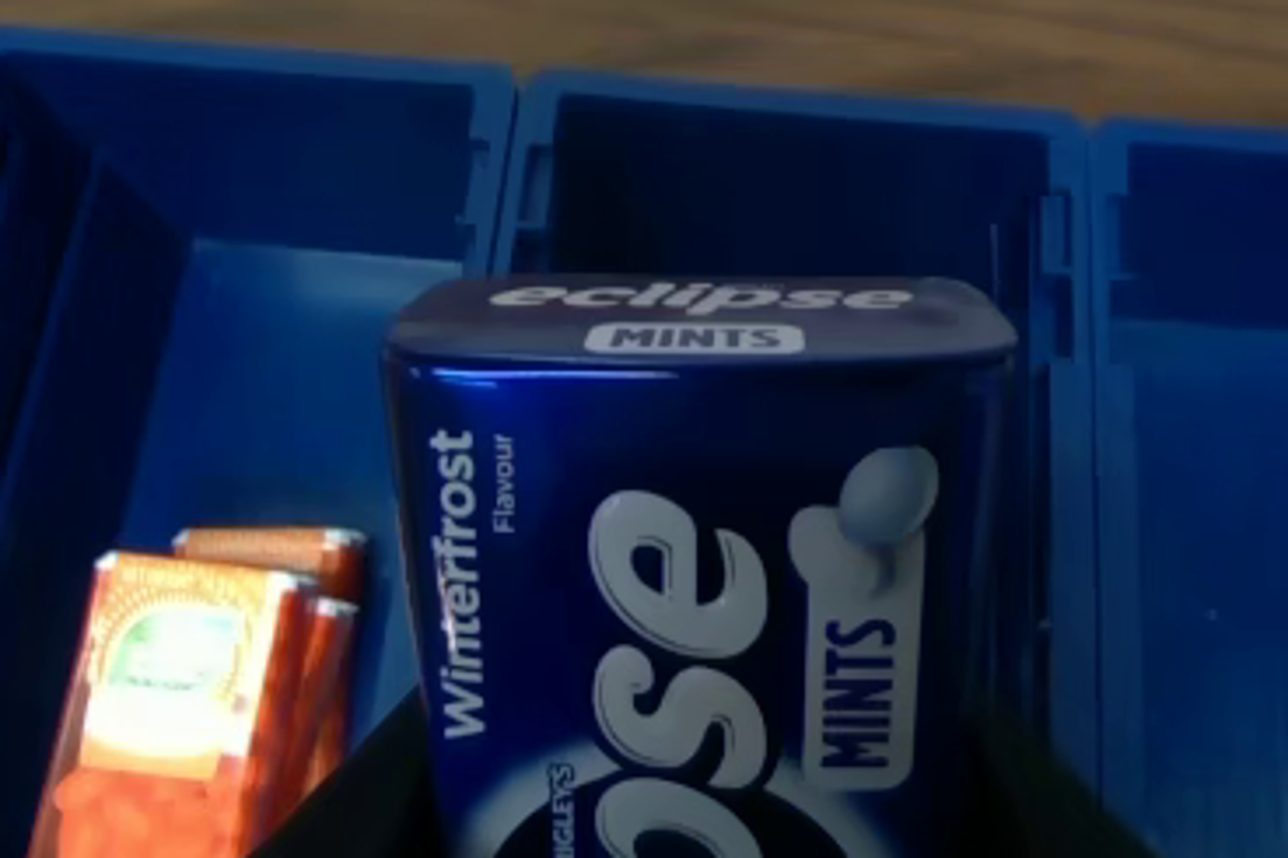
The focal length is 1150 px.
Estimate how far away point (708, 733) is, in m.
0.070
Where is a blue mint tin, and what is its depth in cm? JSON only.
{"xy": [680, 621], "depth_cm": 6.9}
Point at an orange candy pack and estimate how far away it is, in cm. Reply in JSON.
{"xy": [187, 723], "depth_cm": 19.7}
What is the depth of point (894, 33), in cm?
30.0
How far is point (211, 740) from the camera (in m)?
0.197
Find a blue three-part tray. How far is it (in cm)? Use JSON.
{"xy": [505, 134], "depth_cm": 19.5}
